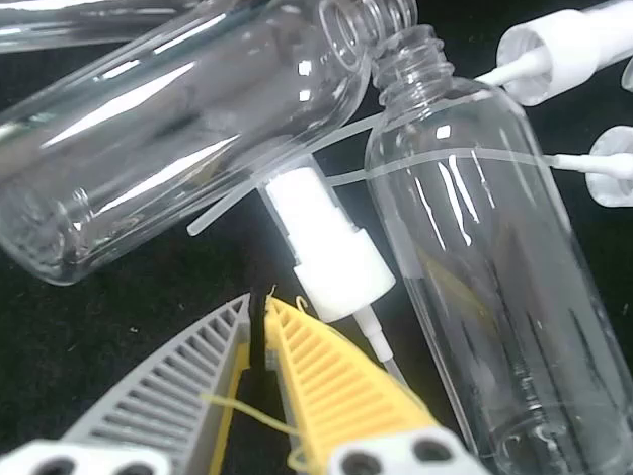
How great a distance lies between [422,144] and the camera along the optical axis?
113mm

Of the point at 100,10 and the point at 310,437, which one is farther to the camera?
the point at 100,10

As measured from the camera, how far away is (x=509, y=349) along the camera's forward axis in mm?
110

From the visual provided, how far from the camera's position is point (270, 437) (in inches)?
5.29

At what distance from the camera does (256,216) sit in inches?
5.47

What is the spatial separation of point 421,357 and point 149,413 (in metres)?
0.083

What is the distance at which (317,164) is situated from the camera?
0.132 meters

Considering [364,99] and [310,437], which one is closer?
[310,437]

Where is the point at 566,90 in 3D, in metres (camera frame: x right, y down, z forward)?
(0.080, -0.047, 0.150)

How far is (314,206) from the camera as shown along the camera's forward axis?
0.126 metres

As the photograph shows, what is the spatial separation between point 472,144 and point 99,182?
87 mm

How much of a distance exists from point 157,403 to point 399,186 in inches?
2.86

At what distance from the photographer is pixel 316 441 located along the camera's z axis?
0.266ft

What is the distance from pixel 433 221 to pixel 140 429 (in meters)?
0.077

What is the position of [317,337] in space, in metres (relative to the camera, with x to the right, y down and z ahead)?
(0.000, 0.023, 0.108)

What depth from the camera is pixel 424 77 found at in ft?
0.385

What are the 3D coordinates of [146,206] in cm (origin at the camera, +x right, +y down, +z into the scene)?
(-4.1, -0.8, 11.1)

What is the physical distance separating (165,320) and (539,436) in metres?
0.102

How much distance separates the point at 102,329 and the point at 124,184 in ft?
0.165

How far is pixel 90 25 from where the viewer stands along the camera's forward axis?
0.406 ft
